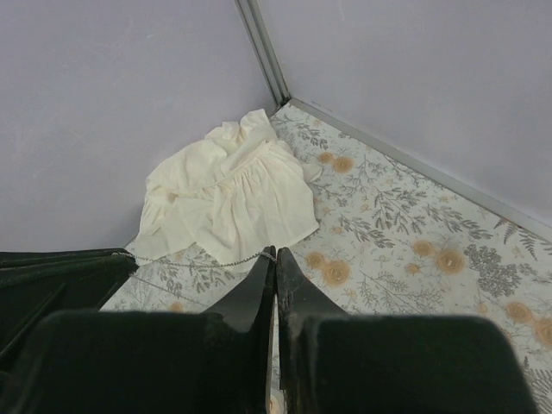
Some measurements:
Input: Tell me how far into the scene the surface at x=292, y=197 sits, measured from the camera.
Output: 61.8 centimeters
Input: Let me know the depth of the surface at x=15, y=56.
Output: 46.5 centimeters
Input: Depth reading at the surface at x=33, y=318?
Output: 17.4 centimeters
Input: For the surface at x=272, y=96 and the surface at x=224, y=156, whose distance to the camera is larger?
Output: The surface at x=272, y=96
